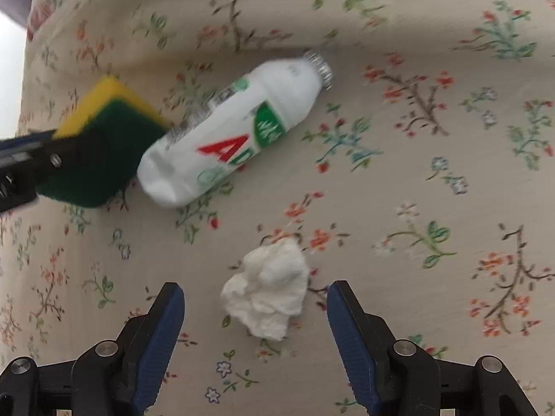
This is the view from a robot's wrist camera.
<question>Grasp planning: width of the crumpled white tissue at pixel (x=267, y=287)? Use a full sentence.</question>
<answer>A gripper closing on the crumpled white tissue at pixel (x=267, y=287) needs an opening of about 4.0 cm.</answer>
